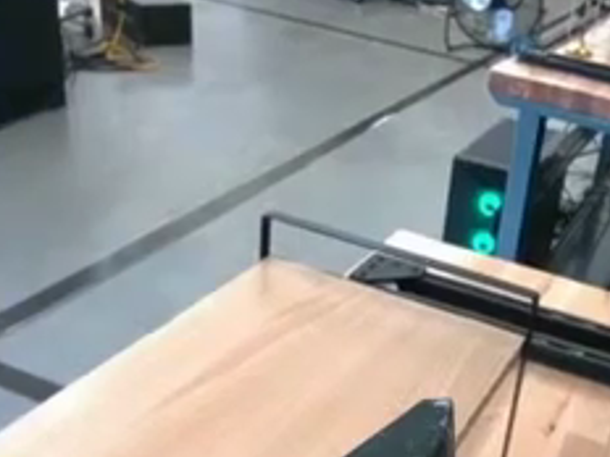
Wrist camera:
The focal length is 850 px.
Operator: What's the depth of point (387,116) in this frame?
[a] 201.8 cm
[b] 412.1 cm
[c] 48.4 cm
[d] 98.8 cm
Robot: [b] 412.1 cm
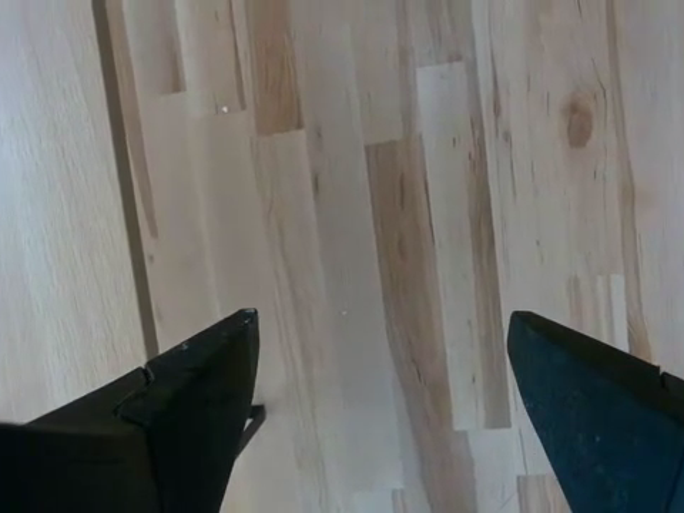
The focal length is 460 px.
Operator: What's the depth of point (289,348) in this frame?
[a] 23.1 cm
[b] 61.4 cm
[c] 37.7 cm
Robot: [c] 37.7 cm
